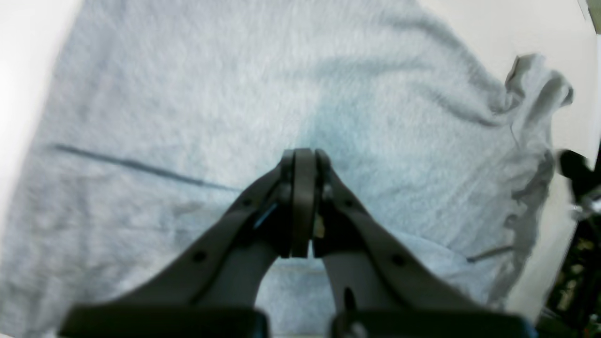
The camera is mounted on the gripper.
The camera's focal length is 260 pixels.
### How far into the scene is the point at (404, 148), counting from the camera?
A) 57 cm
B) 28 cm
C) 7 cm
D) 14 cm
B)

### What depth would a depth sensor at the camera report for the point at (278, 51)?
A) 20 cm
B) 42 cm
A)

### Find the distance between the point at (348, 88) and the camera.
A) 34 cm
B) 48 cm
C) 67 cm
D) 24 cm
D)

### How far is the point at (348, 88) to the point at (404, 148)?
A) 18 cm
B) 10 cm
B)

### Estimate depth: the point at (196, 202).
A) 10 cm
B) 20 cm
B)

